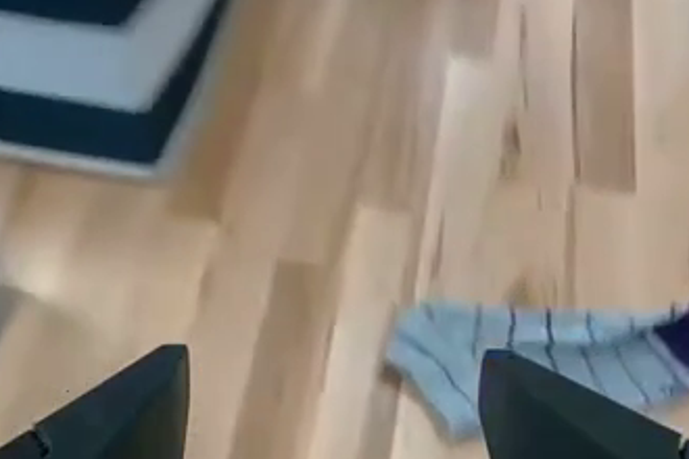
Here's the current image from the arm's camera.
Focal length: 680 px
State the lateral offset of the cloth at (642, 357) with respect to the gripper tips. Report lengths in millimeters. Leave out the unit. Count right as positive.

207

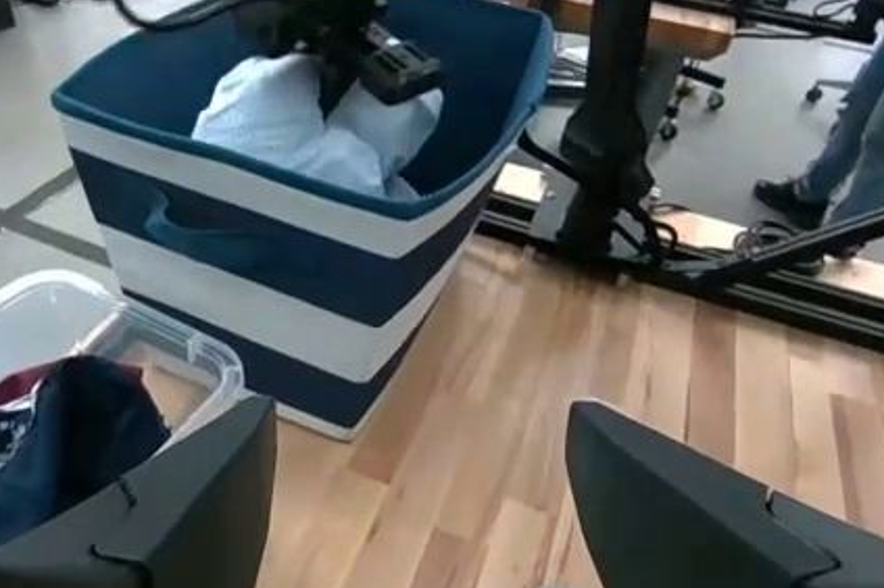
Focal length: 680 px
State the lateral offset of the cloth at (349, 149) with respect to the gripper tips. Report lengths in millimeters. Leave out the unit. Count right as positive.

-20

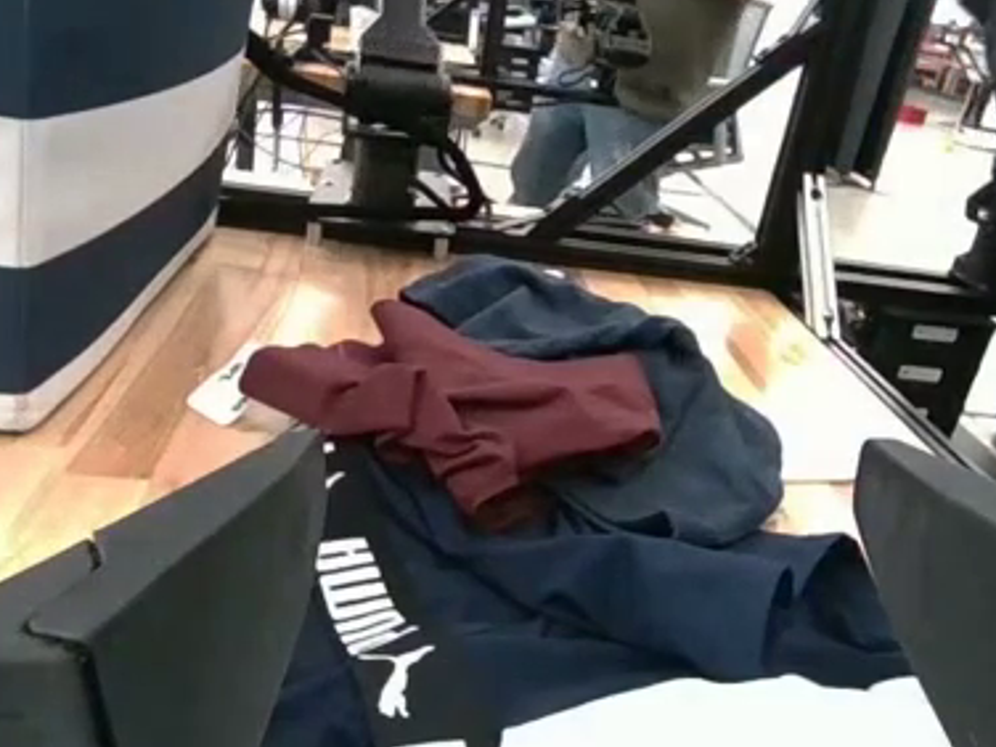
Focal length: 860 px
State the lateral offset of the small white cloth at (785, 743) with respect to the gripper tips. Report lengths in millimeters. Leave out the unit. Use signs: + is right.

77

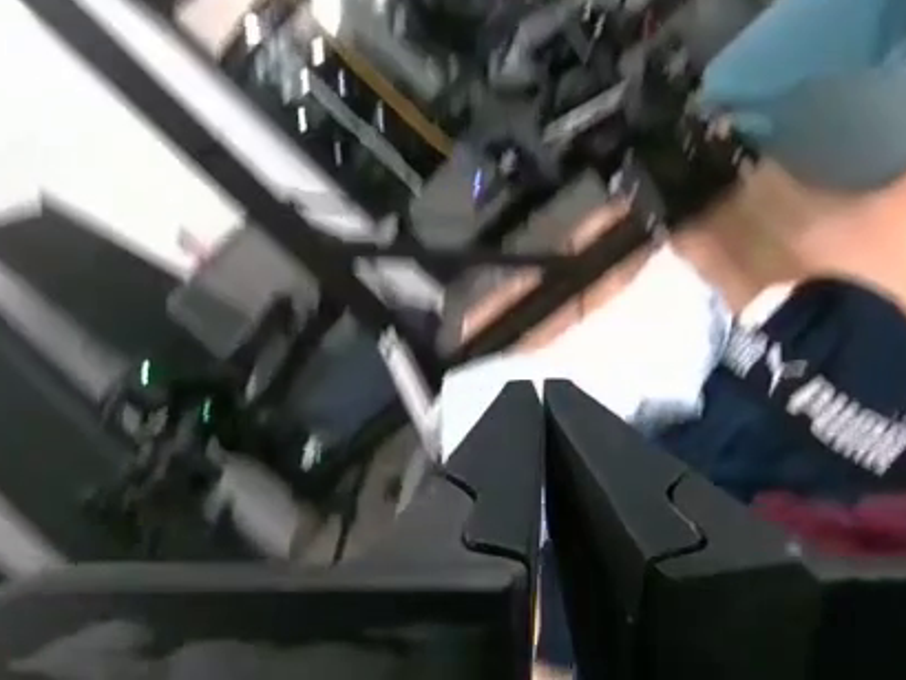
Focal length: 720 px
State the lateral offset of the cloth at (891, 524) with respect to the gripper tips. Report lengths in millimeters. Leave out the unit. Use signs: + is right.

163

